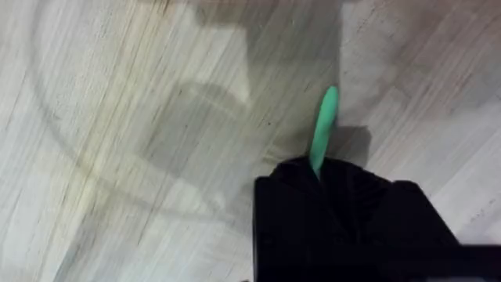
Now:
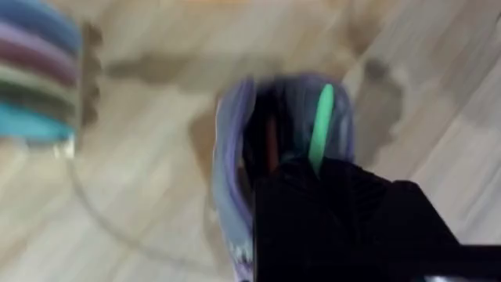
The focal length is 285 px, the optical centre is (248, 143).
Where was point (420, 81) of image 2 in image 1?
out of view
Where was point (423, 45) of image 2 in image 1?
out of view
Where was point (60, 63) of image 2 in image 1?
out of view
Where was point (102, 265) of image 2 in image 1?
out of view
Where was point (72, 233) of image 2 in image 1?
out of view
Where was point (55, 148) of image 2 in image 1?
out of view
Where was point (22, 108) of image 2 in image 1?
out of view
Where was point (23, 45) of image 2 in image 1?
out of view
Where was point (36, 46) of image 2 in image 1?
out of view
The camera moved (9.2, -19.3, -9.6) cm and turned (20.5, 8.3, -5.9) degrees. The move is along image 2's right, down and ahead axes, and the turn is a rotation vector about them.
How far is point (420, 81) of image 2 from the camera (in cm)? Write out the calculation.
Match in image 1: out of view, so can't triangulate
Depth by eye ≈ 32.1 cm
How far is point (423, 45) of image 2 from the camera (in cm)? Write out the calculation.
Match in image 1: out of view, so can't triangulate
Depth by eye ≈ 32.1 cm
